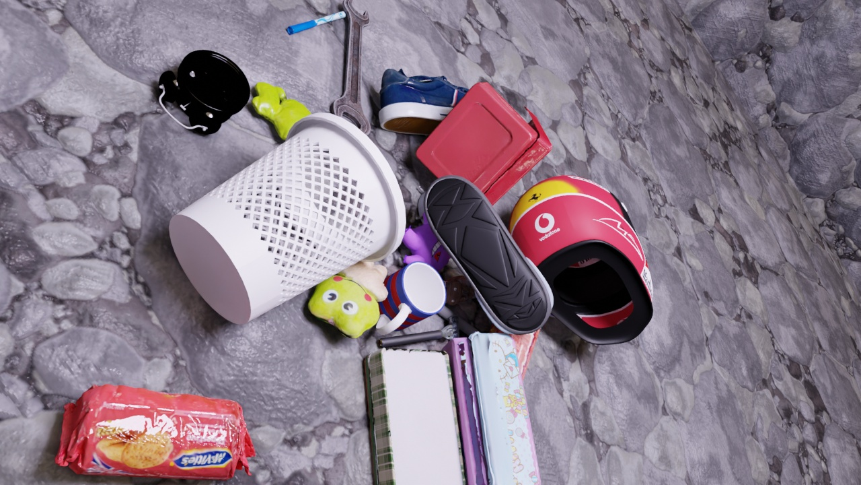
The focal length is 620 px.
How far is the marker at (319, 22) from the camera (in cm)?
98.9
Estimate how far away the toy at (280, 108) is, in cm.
85.2
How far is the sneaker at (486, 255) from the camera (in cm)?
91.6
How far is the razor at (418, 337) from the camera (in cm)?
86.0
